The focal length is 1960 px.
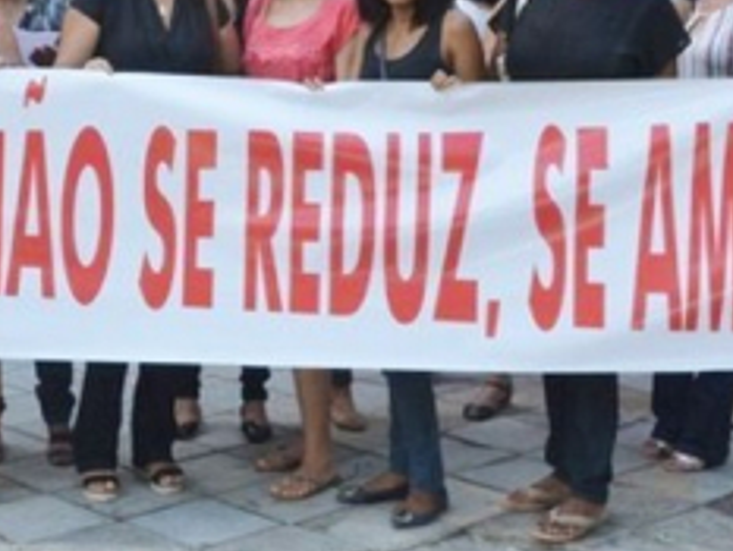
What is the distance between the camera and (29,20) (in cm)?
751

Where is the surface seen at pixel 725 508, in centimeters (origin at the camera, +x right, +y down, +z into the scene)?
(112, 73, 625)

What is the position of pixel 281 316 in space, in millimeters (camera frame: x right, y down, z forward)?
(-253, 122, 5816)

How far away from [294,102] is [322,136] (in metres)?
0.13

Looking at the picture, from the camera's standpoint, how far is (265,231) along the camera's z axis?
229 inches

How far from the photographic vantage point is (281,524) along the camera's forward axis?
5948mm

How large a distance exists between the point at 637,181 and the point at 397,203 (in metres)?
0.69

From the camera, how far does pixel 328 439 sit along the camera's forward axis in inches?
246

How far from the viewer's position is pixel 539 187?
5.80 meters

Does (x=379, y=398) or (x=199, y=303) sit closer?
(x=199, y=303)

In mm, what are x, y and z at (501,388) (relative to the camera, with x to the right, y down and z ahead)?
(507, 429, 7486)

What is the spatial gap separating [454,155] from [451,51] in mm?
323

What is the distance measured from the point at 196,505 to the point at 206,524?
0.66ft

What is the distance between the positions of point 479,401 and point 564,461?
132 centimetres

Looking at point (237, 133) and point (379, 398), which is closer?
point (237, 133)

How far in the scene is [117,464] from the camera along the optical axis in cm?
628

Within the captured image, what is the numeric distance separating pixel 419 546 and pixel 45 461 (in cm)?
150

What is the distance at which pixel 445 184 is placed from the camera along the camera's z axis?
579cm

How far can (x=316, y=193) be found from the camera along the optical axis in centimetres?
580

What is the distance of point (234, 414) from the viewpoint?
731 centimetres
